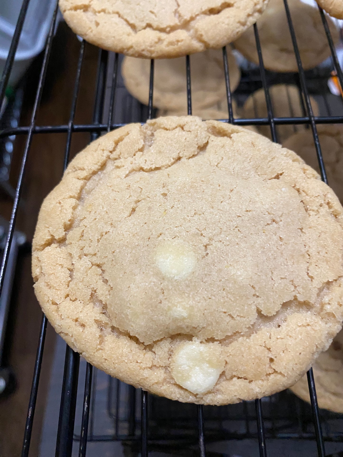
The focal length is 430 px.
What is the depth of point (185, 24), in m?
0.227
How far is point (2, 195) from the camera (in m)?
0.321
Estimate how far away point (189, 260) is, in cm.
17.1
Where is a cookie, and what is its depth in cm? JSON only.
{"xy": [177, 82], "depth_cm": 30.5}
